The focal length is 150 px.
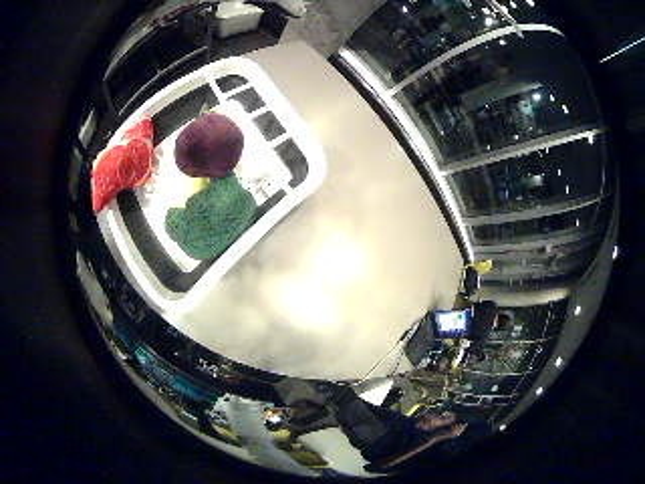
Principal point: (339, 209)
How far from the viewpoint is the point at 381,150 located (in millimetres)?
566

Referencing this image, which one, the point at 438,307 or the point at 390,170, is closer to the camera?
the point at 390,170

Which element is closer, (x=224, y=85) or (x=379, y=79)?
(x=224, y=85)

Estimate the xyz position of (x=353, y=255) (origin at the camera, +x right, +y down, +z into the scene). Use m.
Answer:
(0.034, 0.150, 0.427)

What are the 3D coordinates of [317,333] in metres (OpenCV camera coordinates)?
(-0.066, 0.350, 0.323)

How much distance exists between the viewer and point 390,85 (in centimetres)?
144.6

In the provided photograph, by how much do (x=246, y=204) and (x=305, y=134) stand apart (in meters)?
0.151

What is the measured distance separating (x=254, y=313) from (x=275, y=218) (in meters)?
0.246

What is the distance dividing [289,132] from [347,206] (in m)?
0.261

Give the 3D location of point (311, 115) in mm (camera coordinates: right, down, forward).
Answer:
(-91, -260, 408)

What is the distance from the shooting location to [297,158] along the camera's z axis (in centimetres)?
28.1

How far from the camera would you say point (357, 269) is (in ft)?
1.405

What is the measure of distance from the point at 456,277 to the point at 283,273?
4.295 ft

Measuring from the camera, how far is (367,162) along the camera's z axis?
511 mm

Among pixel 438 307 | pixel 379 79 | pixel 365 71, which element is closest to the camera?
pixel 438 307

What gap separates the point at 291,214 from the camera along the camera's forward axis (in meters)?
0.344

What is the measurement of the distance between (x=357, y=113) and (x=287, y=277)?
57.9cm

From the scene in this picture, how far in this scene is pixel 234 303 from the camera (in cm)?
23.8

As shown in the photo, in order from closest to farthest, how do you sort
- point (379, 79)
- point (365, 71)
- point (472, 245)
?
point (365, 71), point (379, 79), point (472, 245)

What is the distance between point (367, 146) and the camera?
0.524 meters

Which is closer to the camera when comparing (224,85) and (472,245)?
(224,85)

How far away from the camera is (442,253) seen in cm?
79.7

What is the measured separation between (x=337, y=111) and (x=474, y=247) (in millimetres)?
3977
